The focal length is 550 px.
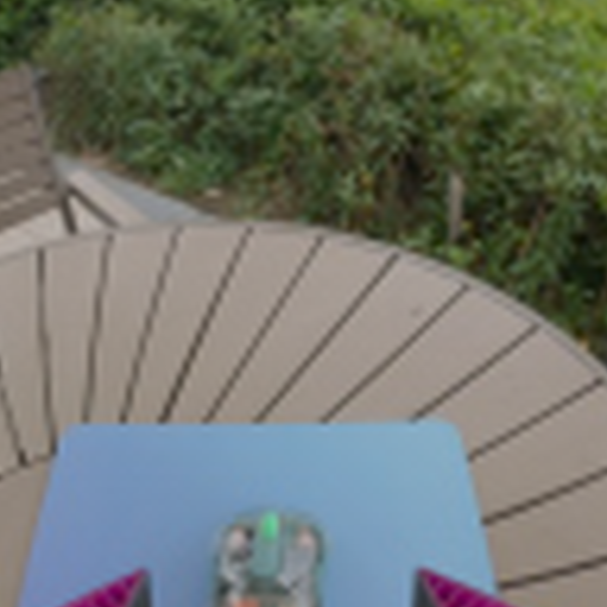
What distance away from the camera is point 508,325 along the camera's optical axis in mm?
436

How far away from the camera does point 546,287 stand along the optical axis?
4.813ft

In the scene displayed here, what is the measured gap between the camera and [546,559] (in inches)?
10.74

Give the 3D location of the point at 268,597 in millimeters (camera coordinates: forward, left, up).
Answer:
(231, 16, -135)

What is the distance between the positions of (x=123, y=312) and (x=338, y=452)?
22.0 cm

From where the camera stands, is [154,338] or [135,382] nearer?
[135,382]

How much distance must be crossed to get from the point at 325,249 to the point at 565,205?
106.6cm

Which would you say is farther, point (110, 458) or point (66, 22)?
point (66, 22)

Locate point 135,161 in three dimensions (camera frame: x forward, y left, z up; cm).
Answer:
(230.6, 72.5, 64.0)

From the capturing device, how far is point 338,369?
0.393m

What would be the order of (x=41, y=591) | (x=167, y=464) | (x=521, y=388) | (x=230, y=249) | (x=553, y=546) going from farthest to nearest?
(x=230, y=249), (x=521, y=388), (x=167, y=464), (x=553, y=546), (x=41, y=591)

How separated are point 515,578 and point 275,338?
242mm

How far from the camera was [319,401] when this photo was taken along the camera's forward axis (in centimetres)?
37.0

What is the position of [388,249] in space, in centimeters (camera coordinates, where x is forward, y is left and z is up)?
(51.7, -8.0, 5.2)

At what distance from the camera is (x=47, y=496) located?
299 millimetres

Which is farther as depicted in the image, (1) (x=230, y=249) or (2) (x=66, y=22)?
(2) (x=66, y=22)

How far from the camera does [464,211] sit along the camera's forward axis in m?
1.581

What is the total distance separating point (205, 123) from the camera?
7.222ft

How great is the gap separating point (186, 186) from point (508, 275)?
1355 millimetres

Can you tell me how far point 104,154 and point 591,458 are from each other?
251.3cm

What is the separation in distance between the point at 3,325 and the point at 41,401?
11.0 centimetres

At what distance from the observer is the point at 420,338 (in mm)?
421

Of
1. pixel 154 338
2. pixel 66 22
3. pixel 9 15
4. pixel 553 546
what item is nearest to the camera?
pixel 553 546
